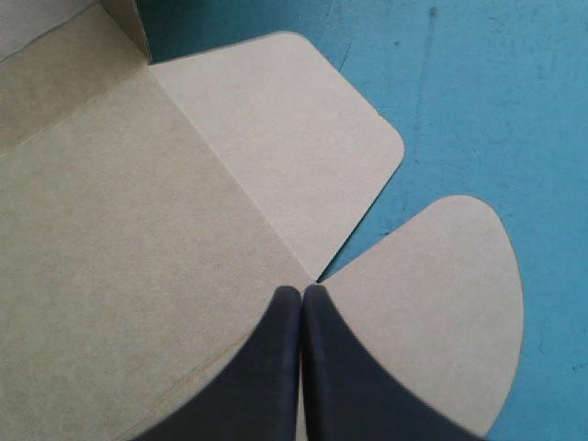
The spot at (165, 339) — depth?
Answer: about 232 mm
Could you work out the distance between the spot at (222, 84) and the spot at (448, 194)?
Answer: about 160 mm
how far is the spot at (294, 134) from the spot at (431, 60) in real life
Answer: about 107 mm
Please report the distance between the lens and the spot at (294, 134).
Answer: about 281 mm
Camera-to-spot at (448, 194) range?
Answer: about 259 mm
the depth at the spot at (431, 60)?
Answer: about 303 mm
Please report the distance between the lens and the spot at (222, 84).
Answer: about 302 mm
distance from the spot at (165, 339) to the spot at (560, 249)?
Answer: about 209 mm
